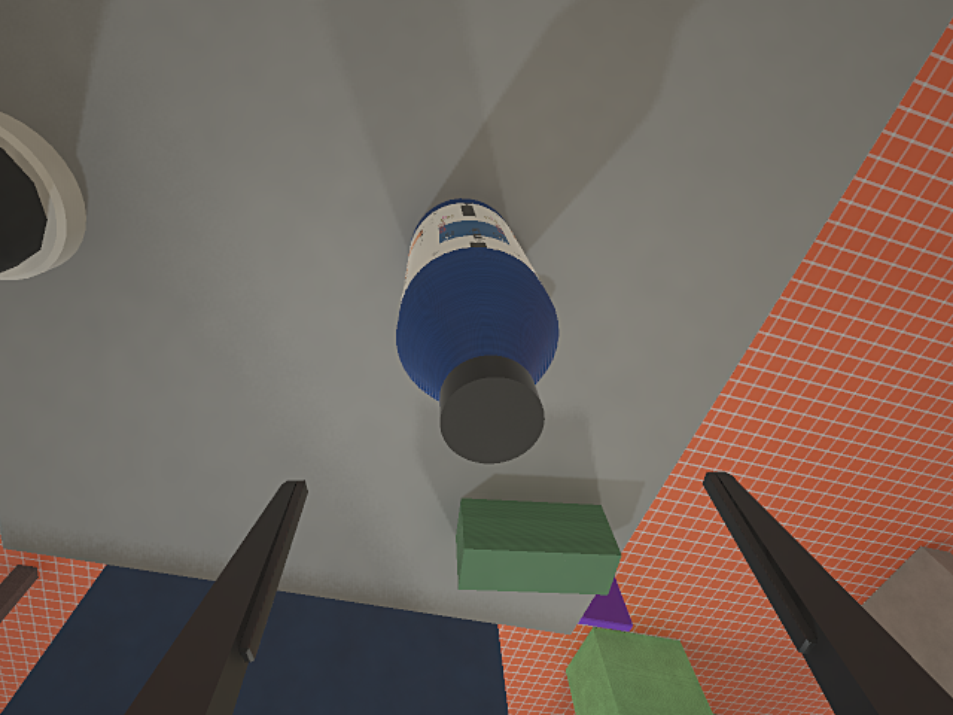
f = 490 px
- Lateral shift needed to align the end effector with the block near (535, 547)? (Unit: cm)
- Probably 4.8 centimetres right.
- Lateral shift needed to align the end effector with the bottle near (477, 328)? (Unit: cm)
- About 0.4 centimetres left.
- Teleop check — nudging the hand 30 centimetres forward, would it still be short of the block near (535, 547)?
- No.
